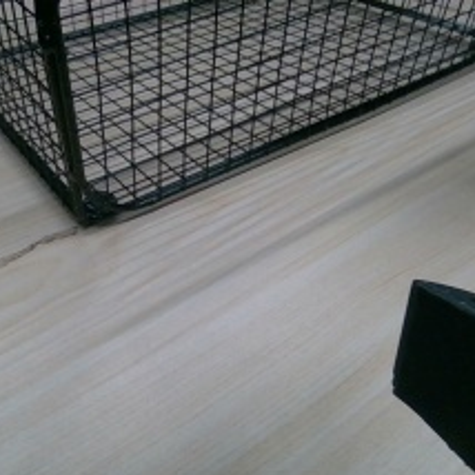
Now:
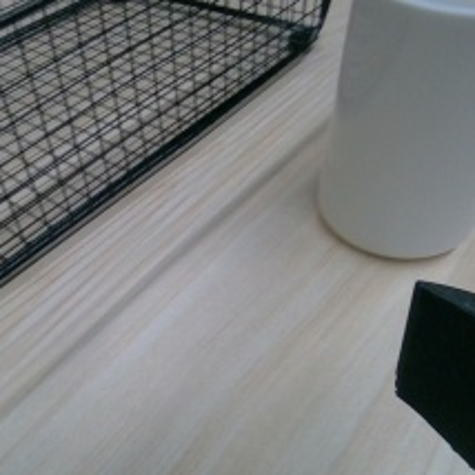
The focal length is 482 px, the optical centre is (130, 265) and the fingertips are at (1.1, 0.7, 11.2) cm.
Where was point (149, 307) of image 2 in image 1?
[319, 244]
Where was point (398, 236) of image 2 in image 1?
out of view
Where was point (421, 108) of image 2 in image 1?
out of view
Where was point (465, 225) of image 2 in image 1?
out of view
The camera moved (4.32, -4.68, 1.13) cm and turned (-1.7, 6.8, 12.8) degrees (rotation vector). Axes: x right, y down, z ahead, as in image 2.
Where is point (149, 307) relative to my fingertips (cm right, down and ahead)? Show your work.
Same point in image 1: (319, 244)
Lens distortion: small
With the camera's turn undone = (319, 244) rotated by (1.7, -6.8, -12.8) degrees = (246, 197)
Disparity in y = 197 − 307 = -110 px
Pixels from centre = 197 − 265 = -68 px
Depth = (focal length × move down − pixels from centre × move ahead) / disparity = (482 × (-4.68) − (-68) × 1.13) / (-110) = (-2255.76 − (-76.84)) / (-110) = -2178.92 / (-110) = 19.8 cm
Right of the camera = (x − centre x) × depth / focal length = (149 − 130) × 19.8 / 482 = 0.8 cm
Down from the camera = (y − centre y) × depth / focal length = (307 − 265) × 19.8 / 482 = 1.7 cm
Offset = (right, down, depth) − fingertips = (0.8, 1.7, 19.8) − (1.1, 0.7, 11.2) = (-0.3, 1.0, 8.6) cm
Between the fingers? no
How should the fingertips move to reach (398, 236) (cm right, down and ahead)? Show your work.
Same point in image 1: out of view, so can't triangulate
Depth by eye ≈ 18.7 cm
Right of the camera = (x − centre x) × depth / focal length = (398 − 130) × 18.7 / 482 = 10.4 cm
Down from the camera = (y − centre y) × depth / focal length = (236 − 265) × 18.7 / 482 = -1.1 cm
Offset = (right, down, depth) − fingertips = (10.4, -1.1, 18.7) − (1.1, 0.7, 11.2) = (9.3, -1.8, 7.5) cm
Between the fingers? no
